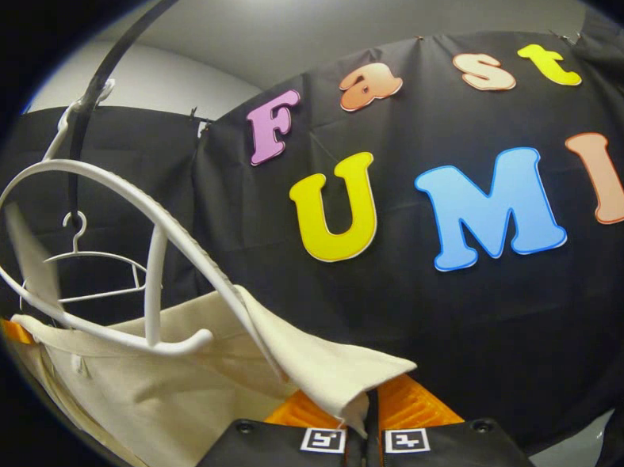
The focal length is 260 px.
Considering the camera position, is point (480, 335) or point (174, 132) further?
point (174, 132)

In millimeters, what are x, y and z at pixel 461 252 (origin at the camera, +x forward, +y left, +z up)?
(602, -403, -56)

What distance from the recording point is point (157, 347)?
14.3 centimetres

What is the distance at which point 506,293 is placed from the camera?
52.3 centimetres

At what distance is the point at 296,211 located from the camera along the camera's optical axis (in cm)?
88.9

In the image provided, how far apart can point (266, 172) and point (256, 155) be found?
139mm

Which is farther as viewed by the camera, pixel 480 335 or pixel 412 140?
pixel 412 140

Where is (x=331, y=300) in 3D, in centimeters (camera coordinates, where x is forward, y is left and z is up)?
(78.1, -5.9, -24.1)

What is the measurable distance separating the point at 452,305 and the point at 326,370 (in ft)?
2.142

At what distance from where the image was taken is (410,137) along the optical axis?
2.293 feet

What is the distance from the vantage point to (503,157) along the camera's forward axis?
1.778 feet

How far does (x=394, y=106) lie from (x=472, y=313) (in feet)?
2.592

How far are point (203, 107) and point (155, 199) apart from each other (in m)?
1.206

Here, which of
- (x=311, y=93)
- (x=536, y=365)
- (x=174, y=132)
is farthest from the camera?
(x=174, y=132)

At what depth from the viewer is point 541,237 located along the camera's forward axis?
0.478 m

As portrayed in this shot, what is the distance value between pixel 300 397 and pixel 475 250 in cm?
66.4

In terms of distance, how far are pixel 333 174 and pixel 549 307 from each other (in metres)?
0.831

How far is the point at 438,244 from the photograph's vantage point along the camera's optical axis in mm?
637

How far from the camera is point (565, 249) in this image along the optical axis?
0.434 m

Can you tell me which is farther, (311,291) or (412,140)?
(311,291)

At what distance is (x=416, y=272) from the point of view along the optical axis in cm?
66.1

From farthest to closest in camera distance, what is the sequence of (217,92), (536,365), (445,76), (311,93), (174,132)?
(217,92) > (174,132) > (311,93) > (445,76) > (536,365)

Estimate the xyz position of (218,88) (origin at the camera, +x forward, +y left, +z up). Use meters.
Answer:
(1.892, 0.953, 1.524)
